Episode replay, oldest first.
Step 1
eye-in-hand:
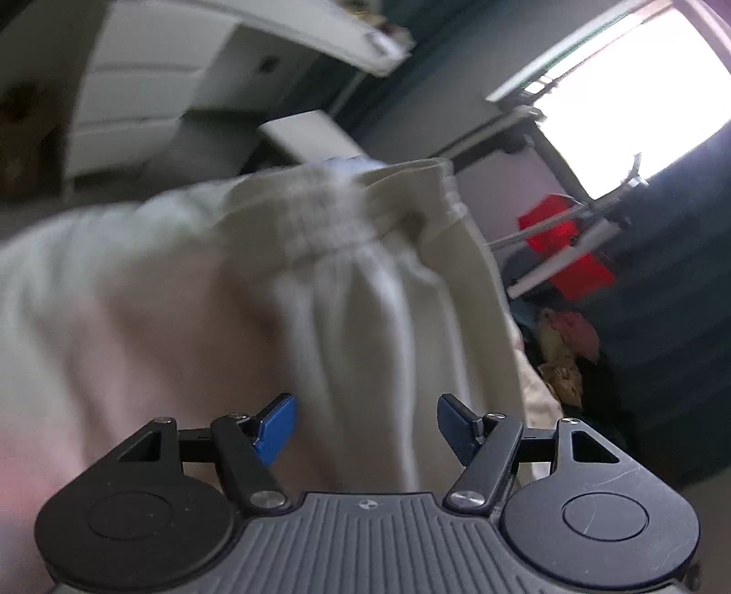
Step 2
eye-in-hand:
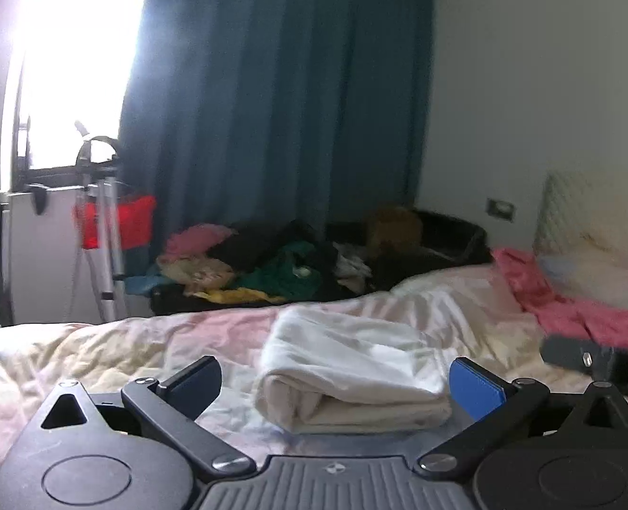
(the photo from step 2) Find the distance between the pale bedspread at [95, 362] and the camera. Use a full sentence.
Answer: The photo places the pale bedspread at [95, 362] at a depth of 57.8 centimeters.
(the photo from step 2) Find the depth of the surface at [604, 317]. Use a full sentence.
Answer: The surface at [604, 317] has a depth from the camera of 76.7 centimeters.
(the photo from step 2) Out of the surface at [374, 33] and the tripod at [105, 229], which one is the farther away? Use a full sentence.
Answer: For the surface at [374, 33] versus the tripod at [105, 229], the deeper object is the surface at [374, 33].
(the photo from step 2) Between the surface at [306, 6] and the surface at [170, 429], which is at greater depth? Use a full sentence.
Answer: Given the surface at [306, 6] and the surface at [170, 429], the farther one from the lens is the surface at [306, 6].
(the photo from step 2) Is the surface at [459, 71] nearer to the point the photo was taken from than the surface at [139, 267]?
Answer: No
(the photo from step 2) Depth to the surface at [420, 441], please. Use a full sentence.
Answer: The distance between the lens and the surface at [420, 441] is 48.0 centimeters.
